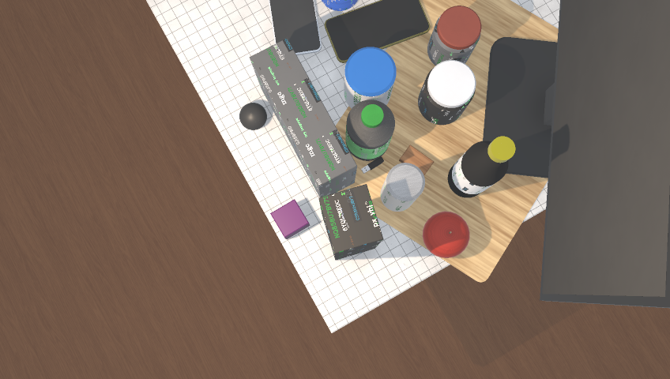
Question: the depth at the box at (x=304, y=118) (cm)?
Answer: 91.2

Question: How much more distant than the monitor at (x=594, y=146) is the bottle at (x=369, y=129) (cm)?
Answer: 13.8

Question: What is the distance between the camera and the can at (x=402, y=186) (cm)?
Answer: 91.2

